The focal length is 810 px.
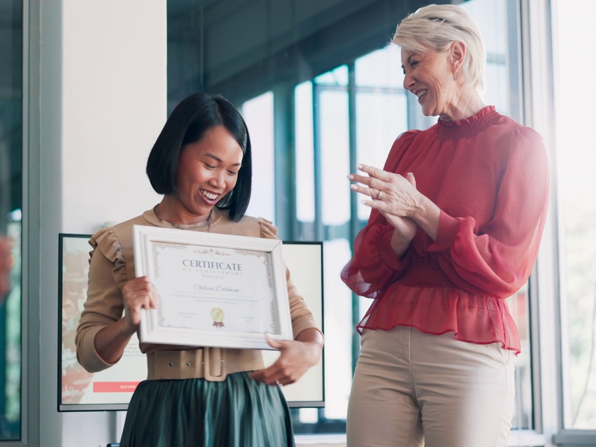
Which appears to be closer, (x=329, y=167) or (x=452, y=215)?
(x=452, y=215)

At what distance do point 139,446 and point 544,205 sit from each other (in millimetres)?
1136

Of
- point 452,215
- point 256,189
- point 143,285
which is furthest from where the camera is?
point 256,189

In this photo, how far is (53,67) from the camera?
3.80m

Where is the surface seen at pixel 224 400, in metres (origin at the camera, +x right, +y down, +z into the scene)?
(-0.15, 0.37, 1.68)

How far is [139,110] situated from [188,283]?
219 cm

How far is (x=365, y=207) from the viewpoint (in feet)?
13.7

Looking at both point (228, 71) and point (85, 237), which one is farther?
point (228, 71)

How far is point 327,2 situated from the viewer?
175 inches

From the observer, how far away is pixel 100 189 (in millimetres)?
3661

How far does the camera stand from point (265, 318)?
1.77m

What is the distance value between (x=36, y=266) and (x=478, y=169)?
246cm

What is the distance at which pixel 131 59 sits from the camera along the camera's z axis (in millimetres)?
3808

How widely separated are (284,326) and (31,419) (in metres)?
2.42

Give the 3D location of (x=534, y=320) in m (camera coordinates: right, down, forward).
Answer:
(1.32, 0.54, 4.48)

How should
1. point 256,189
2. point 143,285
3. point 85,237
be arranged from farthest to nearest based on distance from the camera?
point 256,189 → point 85,237 → point 143,285

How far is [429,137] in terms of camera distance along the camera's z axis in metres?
2.21

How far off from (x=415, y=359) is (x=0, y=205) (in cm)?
257

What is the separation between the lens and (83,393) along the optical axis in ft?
11.1

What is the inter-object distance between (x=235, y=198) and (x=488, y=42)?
3158 millimetres

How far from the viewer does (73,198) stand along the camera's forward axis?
365 cm

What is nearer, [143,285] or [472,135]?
[143,285]

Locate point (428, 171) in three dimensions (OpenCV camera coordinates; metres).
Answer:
(0.34, -0.14, 2.13)
